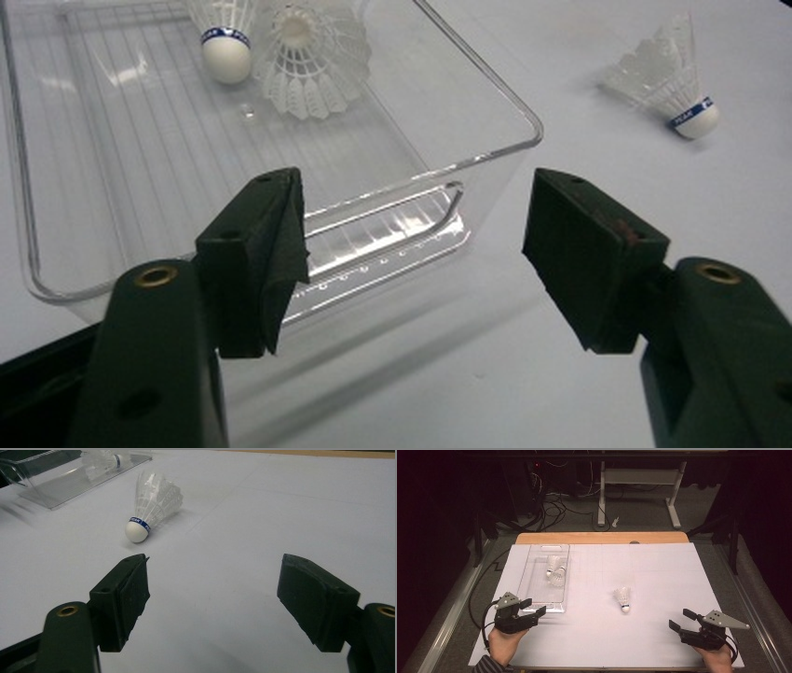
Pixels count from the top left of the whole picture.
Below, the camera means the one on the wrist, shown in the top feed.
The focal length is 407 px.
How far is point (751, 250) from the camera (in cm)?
24.1
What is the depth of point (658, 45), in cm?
26.1
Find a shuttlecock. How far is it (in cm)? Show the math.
Pixel: (669, 84)
Endpoints: (639, 42), (708, 130)
Size in pixels = √((708 − 639)² + (130 − 42)²) = 112 px
Actual size ≈ 7.8 cm
Depth = focal length × actual size / size in pixels = 407 × 7.8 / 112 = 28.3 cm
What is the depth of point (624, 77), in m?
0.282
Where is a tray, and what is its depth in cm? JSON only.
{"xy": [467, 140], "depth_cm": 25.0}
